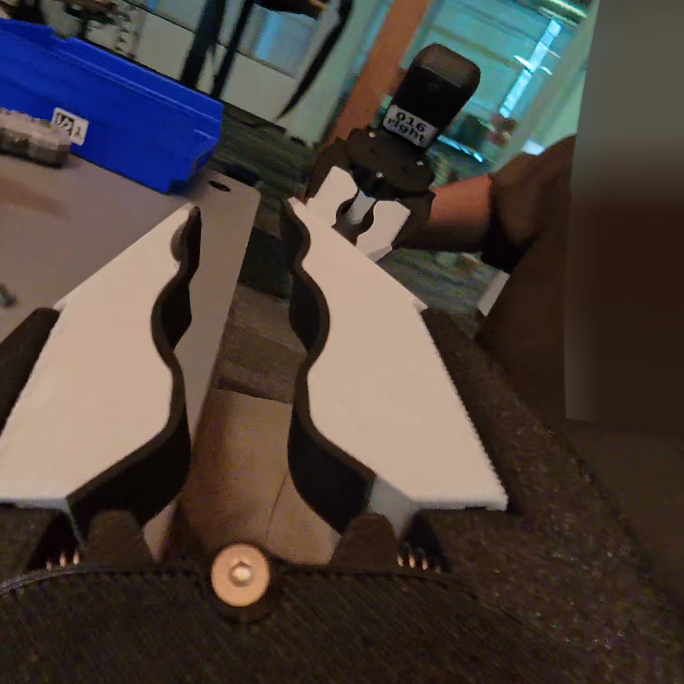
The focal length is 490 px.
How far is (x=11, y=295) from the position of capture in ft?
0.912

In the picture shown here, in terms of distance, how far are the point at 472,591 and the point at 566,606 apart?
0.037 feet

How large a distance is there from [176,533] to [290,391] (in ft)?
4.712

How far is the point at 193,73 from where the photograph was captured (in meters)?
1.627

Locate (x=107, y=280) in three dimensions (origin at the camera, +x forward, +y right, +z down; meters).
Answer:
(0.094, -0.049, -0.013)

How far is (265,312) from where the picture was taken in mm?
2022

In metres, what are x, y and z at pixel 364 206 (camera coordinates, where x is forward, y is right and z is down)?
(0.382, 0.015, -0.107)

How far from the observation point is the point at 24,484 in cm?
6.2

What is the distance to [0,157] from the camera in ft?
1.380

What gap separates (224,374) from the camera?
154.3 cm

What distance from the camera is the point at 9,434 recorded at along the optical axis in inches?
2.60

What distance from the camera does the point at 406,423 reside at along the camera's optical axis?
7.9cm

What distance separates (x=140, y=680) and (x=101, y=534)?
1.7 cm

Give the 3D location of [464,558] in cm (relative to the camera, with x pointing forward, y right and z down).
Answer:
(6.6, 1.3, 2.4)

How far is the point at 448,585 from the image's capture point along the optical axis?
2.33 inches
